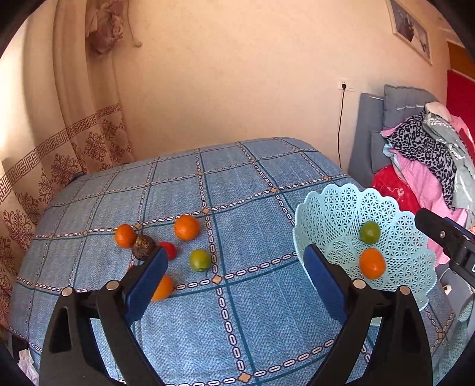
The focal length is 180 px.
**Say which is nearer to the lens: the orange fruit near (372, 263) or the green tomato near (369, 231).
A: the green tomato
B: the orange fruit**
B

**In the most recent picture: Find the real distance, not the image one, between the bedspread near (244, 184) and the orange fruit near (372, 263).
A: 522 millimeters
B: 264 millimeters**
B

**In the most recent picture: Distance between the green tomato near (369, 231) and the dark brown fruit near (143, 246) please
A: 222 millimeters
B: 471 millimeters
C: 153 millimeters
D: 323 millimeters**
D

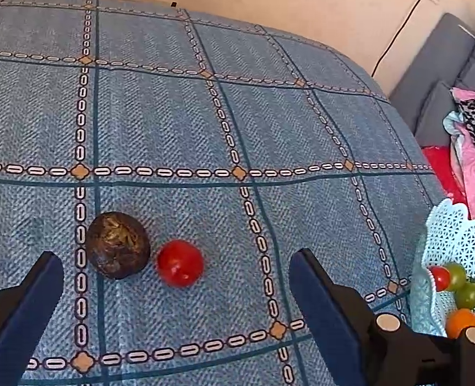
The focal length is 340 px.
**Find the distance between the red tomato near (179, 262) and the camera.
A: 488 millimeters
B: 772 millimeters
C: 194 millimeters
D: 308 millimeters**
C

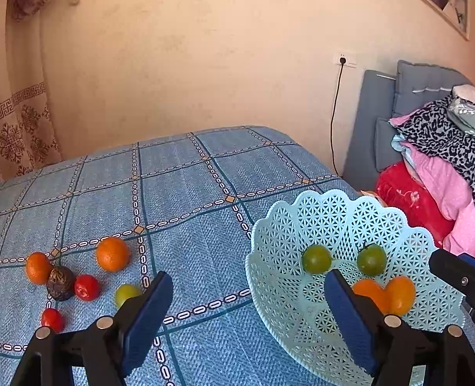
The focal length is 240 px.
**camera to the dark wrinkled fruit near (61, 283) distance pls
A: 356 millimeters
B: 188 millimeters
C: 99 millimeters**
B

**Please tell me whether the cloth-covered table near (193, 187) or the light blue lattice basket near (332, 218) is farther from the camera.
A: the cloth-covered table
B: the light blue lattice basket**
A

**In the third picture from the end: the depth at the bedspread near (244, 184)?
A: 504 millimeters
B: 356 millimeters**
B

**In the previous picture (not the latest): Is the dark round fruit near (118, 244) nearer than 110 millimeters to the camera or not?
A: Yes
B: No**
B

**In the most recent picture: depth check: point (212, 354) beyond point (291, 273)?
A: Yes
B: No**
B

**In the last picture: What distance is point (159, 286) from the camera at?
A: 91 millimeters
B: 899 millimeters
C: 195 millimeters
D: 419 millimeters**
A

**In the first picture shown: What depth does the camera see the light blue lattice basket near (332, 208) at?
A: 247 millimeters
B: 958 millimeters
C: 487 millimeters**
A

